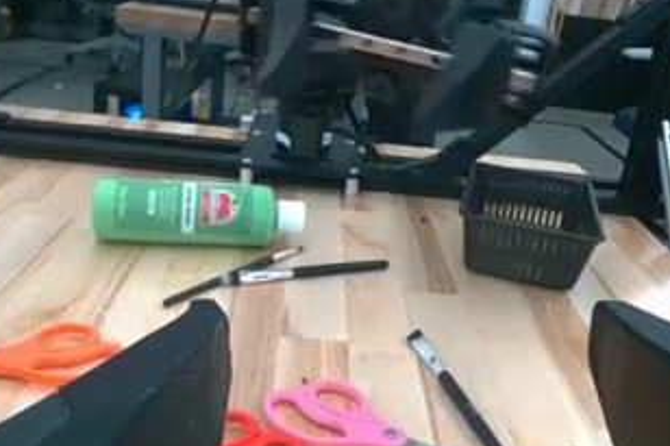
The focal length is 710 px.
Determine the 3D coordinates of the green bottle in the camera frame, defined as x forward, y right, z down, and express them in m.

(0.531, -0.158, 0.001)

